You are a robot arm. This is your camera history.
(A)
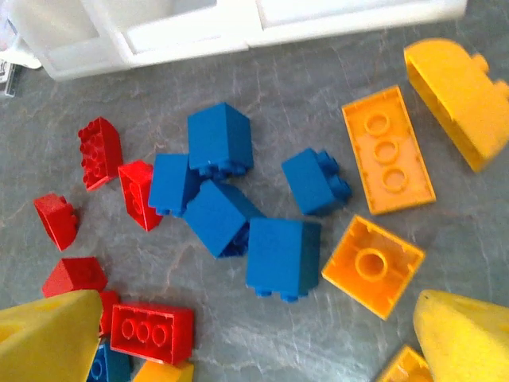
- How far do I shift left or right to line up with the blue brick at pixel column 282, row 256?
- 1.3 cm right
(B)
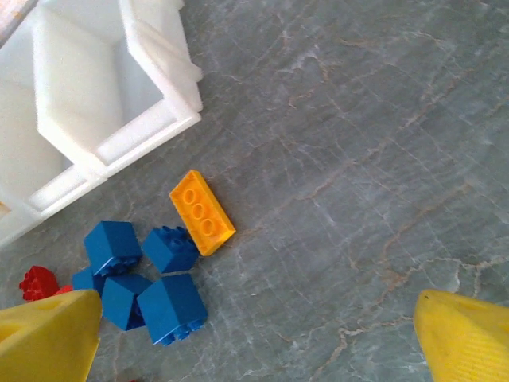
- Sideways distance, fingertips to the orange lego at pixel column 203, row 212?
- 4.3 cm left
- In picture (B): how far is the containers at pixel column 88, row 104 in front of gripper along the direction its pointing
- 23.5 cm
